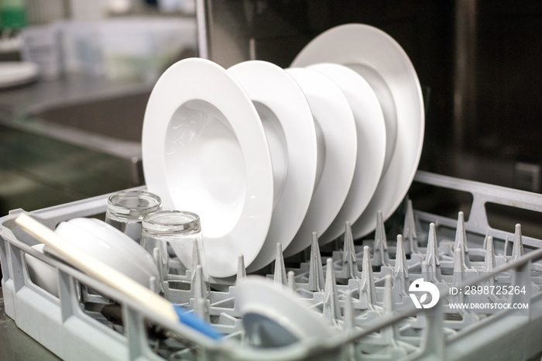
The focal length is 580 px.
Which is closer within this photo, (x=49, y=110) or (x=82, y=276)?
(x=82, y=276)

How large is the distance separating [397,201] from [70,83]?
96.4 inches

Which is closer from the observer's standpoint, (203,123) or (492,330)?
(492,330)

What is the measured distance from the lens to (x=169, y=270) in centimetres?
80

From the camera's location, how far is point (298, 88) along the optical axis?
78 centimetres

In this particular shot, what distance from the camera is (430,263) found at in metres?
0.76

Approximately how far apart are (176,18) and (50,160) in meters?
1.21

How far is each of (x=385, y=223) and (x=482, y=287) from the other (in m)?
0.28

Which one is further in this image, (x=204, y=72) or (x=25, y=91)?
(x=25, y=91)

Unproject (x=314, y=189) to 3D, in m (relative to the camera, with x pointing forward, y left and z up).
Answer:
(0.86, -0.06, -0.01)

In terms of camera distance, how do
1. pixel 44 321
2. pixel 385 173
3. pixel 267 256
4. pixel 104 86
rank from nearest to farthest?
pixel 44 321 → pixel 267 256 → pixel 385 173 → pixel 104 86

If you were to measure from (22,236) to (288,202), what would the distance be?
358 millimetres

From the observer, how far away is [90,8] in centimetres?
325

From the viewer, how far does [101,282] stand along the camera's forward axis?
1.80 ft

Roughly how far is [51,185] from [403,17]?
136 centimetres

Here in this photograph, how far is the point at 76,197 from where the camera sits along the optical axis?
1.89 meters

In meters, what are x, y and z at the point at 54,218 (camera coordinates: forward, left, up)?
(0.81, 0.30, -0.05)

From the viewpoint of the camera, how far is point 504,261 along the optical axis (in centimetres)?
77

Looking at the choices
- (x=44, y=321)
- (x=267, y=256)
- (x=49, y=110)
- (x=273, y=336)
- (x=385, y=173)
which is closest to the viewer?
(x=273, y=336)

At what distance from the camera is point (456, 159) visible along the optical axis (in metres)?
1.56

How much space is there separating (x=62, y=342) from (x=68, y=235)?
0.38 ft

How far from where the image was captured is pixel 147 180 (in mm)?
900

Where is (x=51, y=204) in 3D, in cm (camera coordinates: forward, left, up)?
(194, 73, -8)
